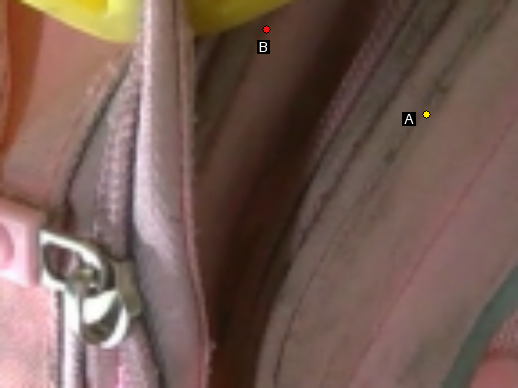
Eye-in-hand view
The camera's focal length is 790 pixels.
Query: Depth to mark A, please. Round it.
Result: Approx. 12 centimetres.
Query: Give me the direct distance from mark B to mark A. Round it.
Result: Approx. 3 centimetres.
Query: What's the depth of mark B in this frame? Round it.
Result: Approx. 11 centimetres.
